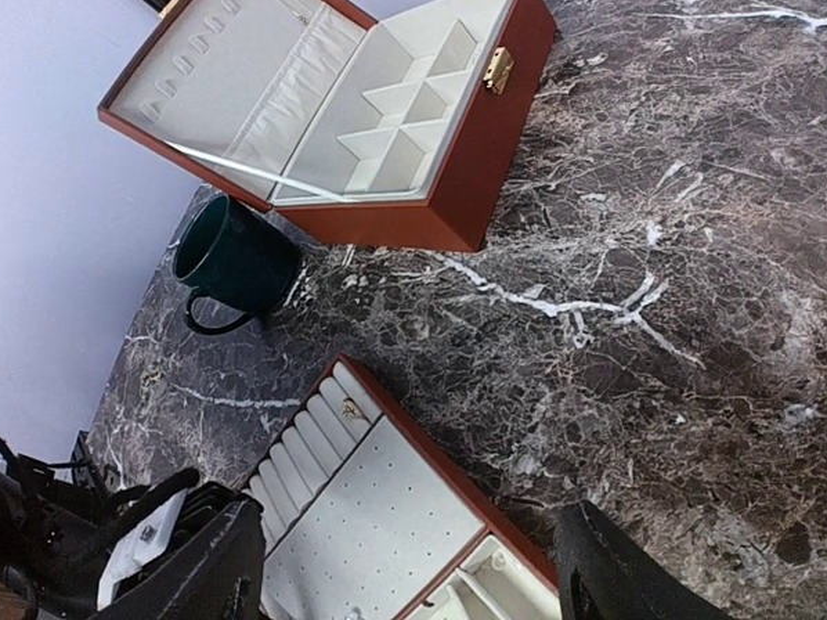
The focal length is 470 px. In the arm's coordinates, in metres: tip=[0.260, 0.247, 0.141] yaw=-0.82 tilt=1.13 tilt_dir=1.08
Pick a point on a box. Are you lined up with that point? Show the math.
Box: pixel (347, 122)
Spot straight below the gripper: (581, 537)
Offset right in the image ~ -0.134 m
Offset up in the image ~ 0.349 m
Image right, in the arm's axes = (cos(yaw), sin(yaw)) = (cos(-0.82), sin(-0.82)) = (0.682, -0.731)
Image up, in the arm's axes = (-sin(yaw), cos(yaw)) = (0.731, 0.682)
Move = offset right * image right + offset up * image up = -0.134 * (0.682, -0.731) + 0.349 * (0.731, 0.682) = (0.164, 0.336) m
Target = tip + move = (0.260, 0.247) + (0.164, 0.336) = (0.424, 0.583) m
Length of the move = sqrt(0.164**2 + 0.336**2) = 0.374 m
Lined up (within 0.02 m)? 0.374 >= 0.02, so no
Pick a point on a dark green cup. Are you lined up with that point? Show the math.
Dark green cup: pixel (234, 259)
Spot straight below the gripper: (581, 537)
Offset right in the image ~ -0.223 m
Offset up in the image ~ 0.217 m
Image right, in the arm's axes = (cos(yaw), sin(yaw)) = (cos(-0.82), sin(-0.82)) = (0.682, -0.731)
Image up, in the arm's axes = (-sin(yaw), cos(yaw)) = (0.731, 0.682)
Move = offset right * image right + offset up * image up = -0.223 * (0.682, -0.731) + 0.217 * (0.731, 0.682) = (0.007, 0.311) m
Target = tip + move = (0.260, 0.247) + (0.007, 0.311) = (0.267, 0.558) m
Length of the move = sqrt(0.007**2 + 0.311**2) = 0.311 m
Lined up (within 0.02 m)? 0.311 >= 0.02, so no
